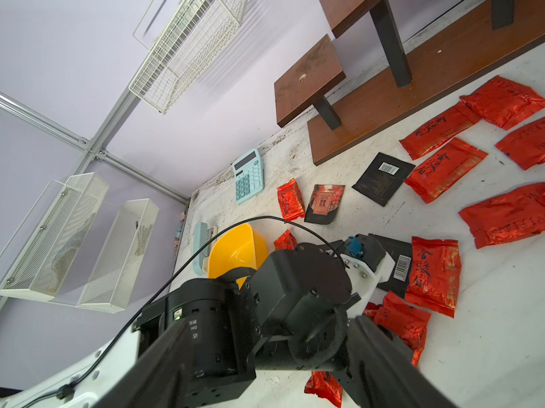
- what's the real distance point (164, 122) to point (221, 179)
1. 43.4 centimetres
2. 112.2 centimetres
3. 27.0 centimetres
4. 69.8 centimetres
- 3
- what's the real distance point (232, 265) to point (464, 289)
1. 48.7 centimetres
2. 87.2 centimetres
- 1
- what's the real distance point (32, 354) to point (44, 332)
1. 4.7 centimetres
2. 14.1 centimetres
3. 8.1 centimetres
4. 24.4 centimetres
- 1
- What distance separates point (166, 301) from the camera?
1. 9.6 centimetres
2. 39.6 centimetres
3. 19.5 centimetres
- 3
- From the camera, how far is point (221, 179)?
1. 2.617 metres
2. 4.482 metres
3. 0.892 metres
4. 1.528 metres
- 3
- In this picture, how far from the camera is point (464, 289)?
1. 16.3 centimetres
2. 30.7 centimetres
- 2
